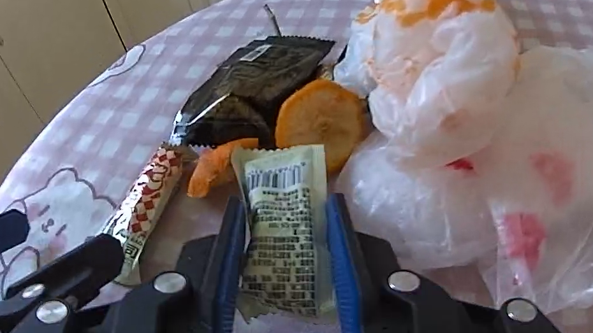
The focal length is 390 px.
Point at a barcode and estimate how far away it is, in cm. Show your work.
Position in the image: (284, 176)
Endpoints: (246, 182), (303, 174)
Apparent span = √((303 - 246)² + (182 - 174)²) = 58 px
Physical span ≈ 2.0 cm
Depth = focal length · physical span / apparent span = 390 · 2.0 / 58 = 13.4 cm
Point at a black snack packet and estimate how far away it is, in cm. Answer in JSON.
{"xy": [238, 101], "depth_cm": 18.5}
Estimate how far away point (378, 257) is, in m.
0.09
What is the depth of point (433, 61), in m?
0.10
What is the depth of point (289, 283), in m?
0.11
